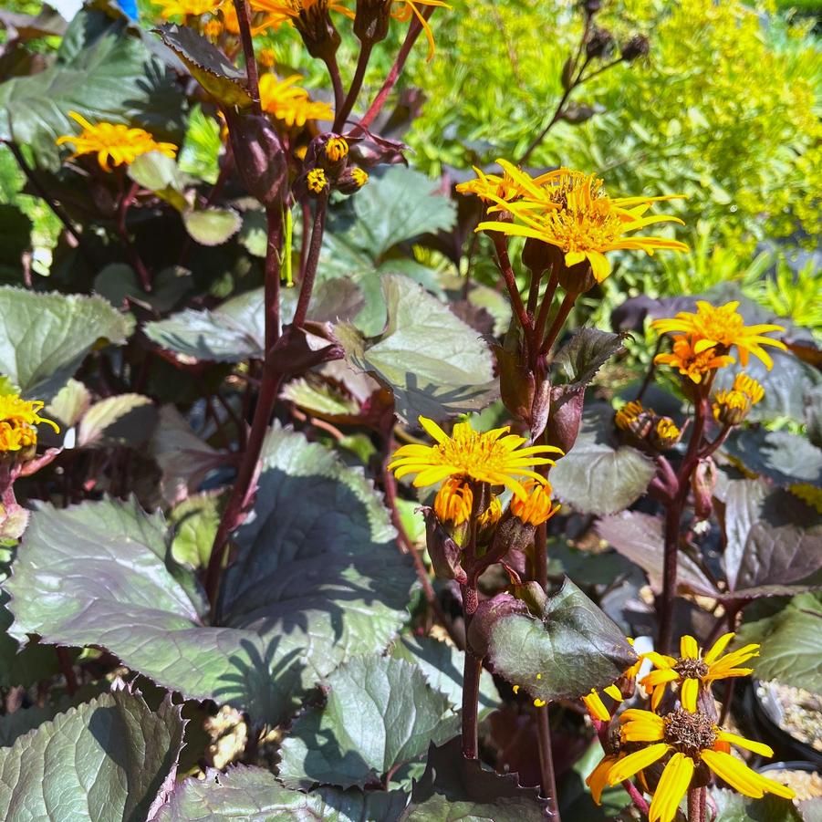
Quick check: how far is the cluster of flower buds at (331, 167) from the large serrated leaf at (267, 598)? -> 9.9 inches
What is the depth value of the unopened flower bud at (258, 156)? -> 19.9 inches
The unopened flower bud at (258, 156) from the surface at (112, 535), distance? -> 9.2 inches
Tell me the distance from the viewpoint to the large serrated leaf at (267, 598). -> 24.4 inches
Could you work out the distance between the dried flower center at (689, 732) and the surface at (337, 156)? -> 11.3 inches
